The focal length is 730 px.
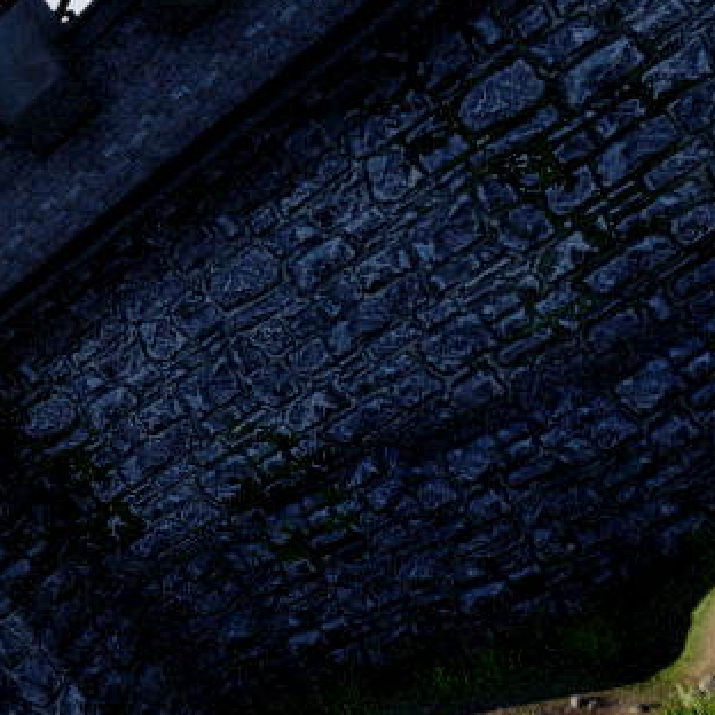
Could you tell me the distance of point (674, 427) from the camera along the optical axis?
38.5ft

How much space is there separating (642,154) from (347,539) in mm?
7904

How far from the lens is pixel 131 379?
13.4 meters

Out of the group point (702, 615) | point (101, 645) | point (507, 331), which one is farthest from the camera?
point (101, 645)

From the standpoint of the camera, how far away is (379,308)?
12.4 meters

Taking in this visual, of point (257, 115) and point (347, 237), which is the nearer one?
point (257, 115)

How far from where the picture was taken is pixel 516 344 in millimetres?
12394

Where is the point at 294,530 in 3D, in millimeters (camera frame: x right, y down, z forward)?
(-1211, 3177, 13441)

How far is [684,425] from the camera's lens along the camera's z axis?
38.4 feet

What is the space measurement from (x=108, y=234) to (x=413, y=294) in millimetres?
5241

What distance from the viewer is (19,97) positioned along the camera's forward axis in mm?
10930

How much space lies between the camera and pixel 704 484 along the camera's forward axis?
1188 cm

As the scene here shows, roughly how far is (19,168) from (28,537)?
6892 mm

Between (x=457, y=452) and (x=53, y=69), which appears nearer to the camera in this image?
(x=53, y=69)

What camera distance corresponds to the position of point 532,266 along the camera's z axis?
39.3ft

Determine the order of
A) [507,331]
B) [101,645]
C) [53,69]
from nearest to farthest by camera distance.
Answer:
[53,69]
[507,331]
[101,645]

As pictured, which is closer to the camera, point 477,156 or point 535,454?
point 477,156

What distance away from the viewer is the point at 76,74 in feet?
36.4

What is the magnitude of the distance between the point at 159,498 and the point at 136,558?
1.55m

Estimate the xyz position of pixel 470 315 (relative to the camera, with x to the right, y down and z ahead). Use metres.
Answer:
(1.81, -0.70, 12.32)

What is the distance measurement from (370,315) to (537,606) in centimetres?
558

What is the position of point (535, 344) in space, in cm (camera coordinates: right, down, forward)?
(285, -21, 1237)

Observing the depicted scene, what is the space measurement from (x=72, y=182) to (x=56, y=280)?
1.79m
